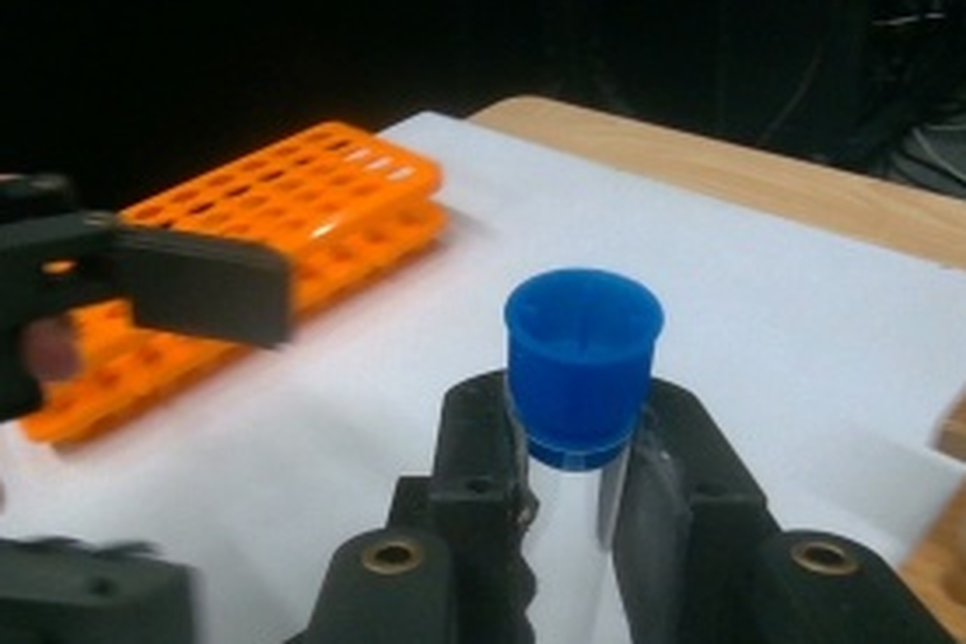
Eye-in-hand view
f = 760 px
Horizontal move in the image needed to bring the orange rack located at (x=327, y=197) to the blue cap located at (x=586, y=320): right.
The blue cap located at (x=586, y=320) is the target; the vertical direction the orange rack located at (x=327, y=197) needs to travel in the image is down.
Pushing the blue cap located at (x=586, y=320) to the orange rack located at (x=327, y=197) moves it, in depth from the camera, farther
